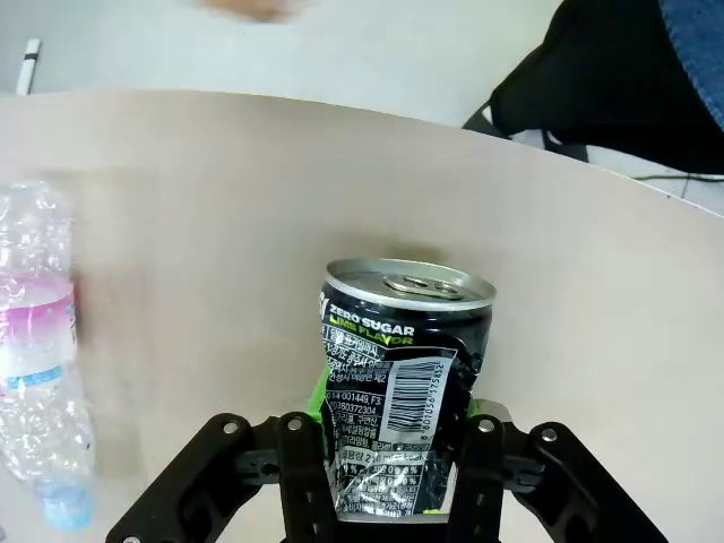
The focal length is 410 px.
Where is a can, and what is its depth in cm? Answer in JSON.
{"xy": [405, 322], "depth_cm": 10.1}
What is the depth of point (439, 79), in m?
0.926
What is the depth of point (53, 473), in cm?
14.0
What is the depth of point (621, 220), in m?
0.143
